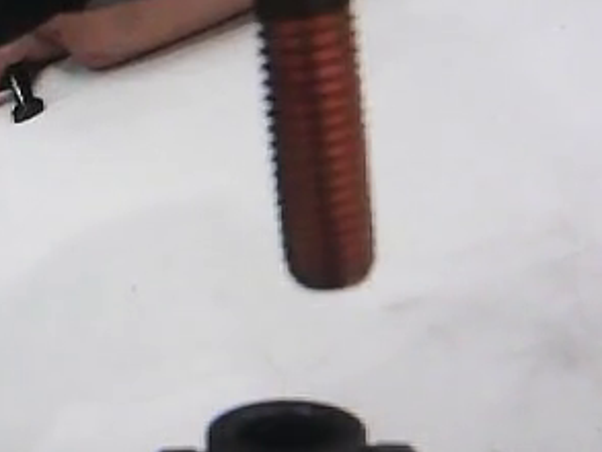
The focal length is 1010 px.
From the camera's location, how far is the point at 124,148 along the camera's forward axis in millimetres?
575

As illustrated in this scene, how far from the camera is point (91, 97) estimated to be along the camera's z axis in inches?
25.11

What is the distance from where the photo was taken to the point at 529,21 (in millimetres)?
550

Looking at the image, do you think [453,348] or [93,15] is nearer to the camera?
[453,348]

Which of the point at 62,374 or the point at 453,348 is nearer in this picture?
the point at 453,348

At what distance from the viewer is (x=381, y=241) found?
44.3 cm

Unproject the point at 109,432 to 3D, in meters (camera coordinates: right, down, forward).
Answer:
(-0.076, 0.083, 0.401)

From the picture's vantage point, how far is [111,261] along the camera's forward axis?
19.39 inches

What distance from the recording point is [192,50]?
0.65 meters

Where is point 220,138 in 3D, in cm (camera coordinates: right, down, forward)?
(-4.4, -4.8, 55.1)

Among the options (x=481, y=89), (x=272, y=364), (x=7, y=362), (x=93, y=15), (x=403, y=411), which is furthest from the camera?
(x=93, y=15)

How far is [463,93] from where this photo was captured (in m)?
0.52

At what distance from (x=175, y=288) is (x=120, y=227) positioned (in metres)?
0.07

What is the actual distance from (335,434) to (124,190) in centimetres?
44.1

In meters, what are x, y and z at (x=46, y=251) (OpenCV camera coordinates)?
(-0.131, 0.013, 0.516)

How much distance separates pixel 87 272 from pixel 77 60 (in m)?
0.24

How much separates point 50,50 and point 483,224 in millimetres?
372

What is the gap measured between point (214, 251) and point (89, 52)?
230mm

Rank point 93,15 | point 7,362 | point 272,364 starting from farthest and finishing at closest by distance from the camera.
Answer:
point 93,15 → point 7,362 → point 272,364

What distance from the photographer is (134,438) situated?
394mm

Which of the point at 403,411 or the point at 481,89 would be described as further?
the point at 481,89

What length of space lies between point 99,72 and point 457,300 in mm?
349

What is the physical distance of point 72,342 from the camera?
452mm
